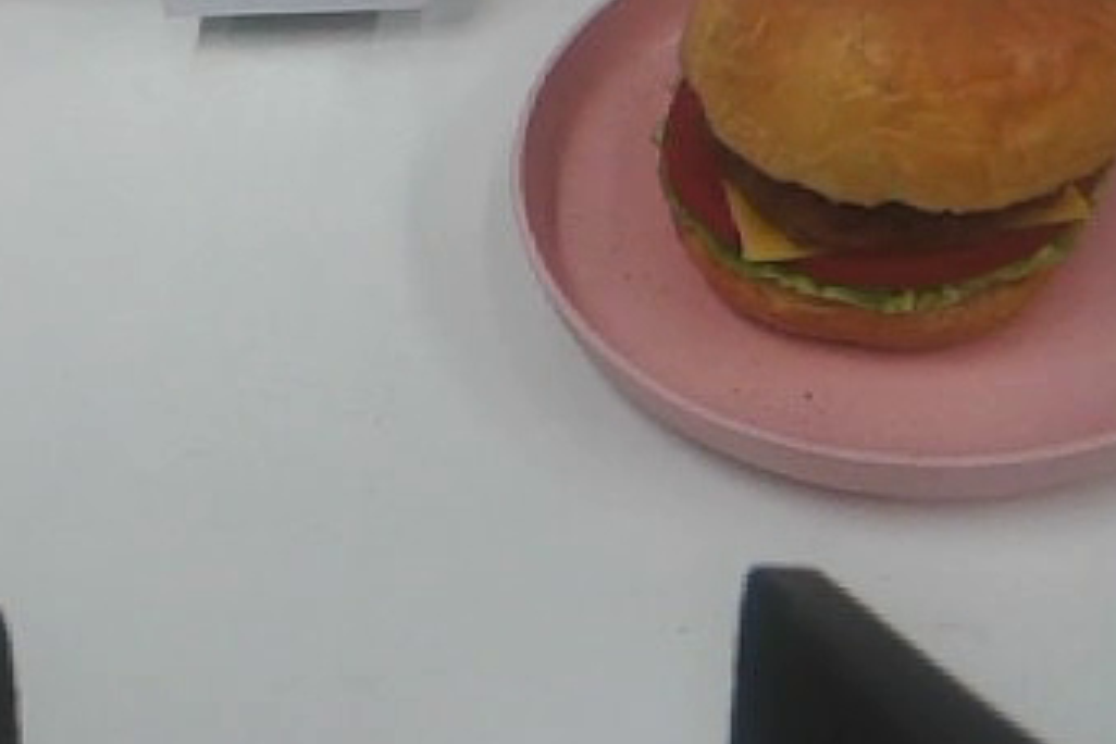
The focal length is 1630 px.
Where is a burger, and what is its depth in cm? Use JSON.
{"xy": [912, 93], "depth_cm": 36.0}
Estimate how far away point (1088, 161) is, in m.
0.36
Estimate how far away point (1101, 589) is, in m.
0.38
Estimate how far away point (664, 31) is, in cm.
49.3
